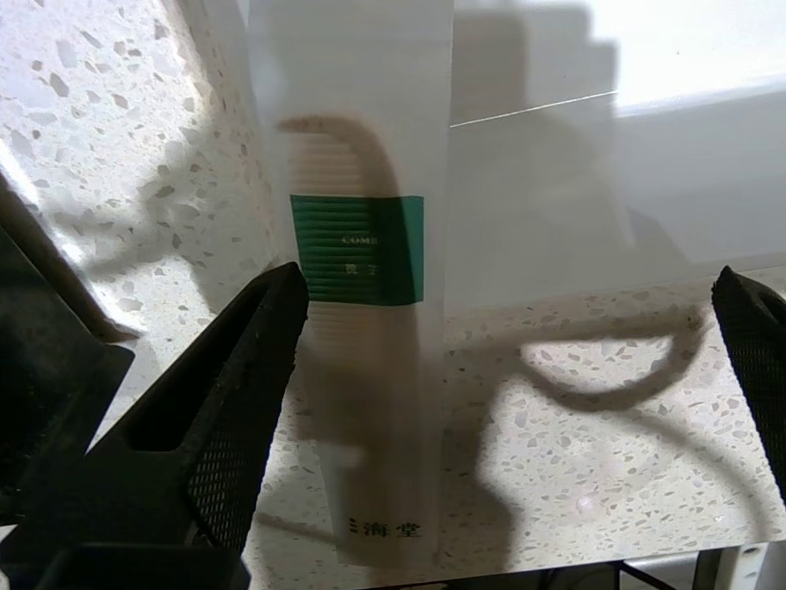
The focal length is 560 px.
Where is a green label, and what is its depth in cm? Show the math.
Location: (360, 233)
Edges: (298, 250), (422, 251)
Size in pixels = √((422 − 298)² + (251 − 250)²) = 124 px
Actual size ≈ 2.9 cm
Depth = focal length × actual size / size in pixels = 560 × 2.9 / 124 = 13.1 cm
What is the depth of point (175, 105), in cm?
11.2
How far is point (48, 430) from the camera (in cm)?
11.8
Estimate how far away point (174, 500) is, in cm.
7.4
